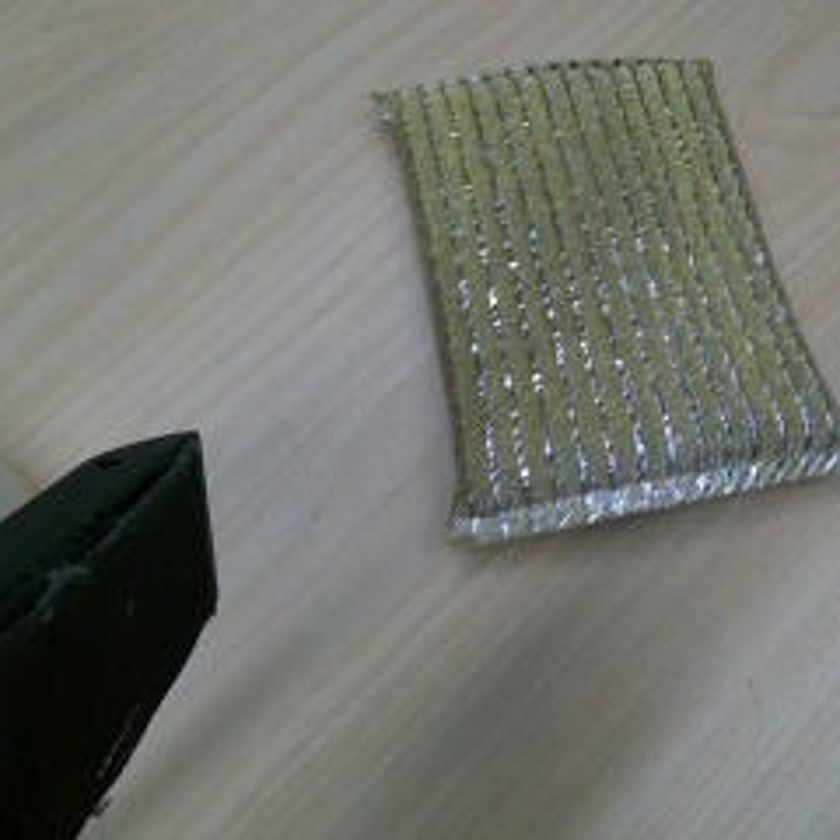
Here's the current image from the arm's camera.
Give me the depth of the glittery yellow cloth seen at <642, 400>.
17.3 centimeters

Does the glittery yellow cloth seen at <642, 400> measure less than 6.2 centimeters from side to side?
nope

